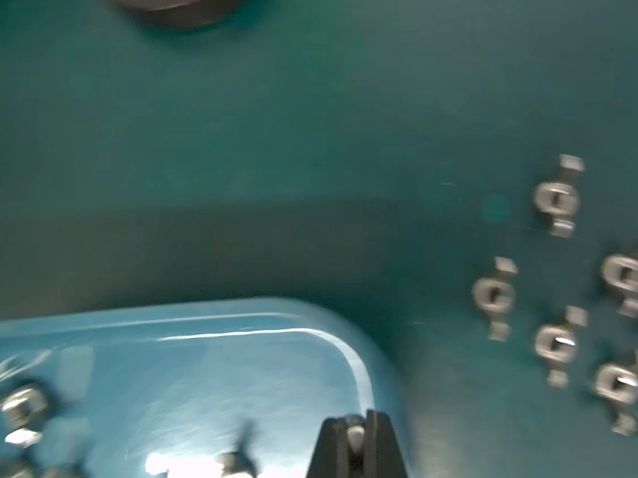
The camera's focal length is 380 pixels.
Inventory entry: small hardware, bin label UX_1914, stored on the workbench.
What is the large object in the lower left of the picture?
It is a shiny, light blue tray with a rounded corner.

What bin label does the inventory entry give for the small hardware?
UX_1914

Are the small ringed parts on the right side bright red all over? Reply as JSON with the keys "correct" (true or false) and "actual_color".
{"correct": false, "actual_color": "silver"}

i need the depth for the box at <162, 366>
202 mm

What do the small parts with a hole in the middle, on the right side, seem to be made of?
Shiny metal

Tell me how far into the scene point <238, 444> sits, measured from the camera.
195 mm

